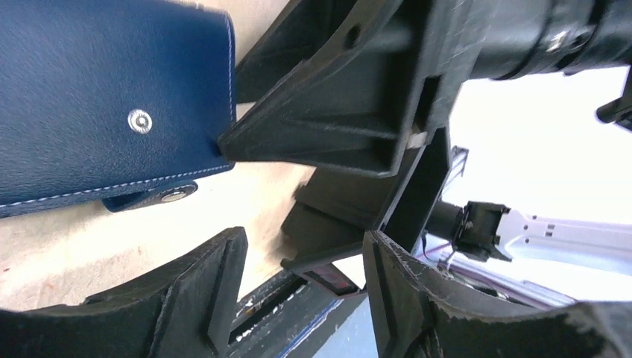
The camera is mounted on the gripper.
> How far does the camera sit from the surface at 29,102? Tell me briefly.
The surface at 29,102 is at a depth of 9.8 cm.
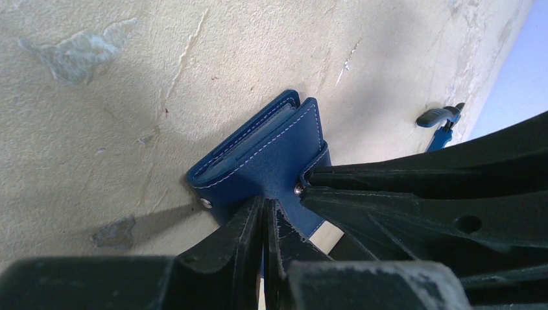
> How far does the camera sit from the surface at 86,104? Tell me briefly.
The surface at 86,104 is at a depth of 9.0 cm.
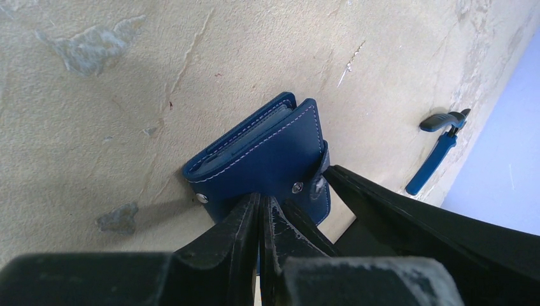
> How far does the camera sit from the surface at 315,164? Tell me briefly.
The surface at 315,164 is at a depth of 17.0 cm.
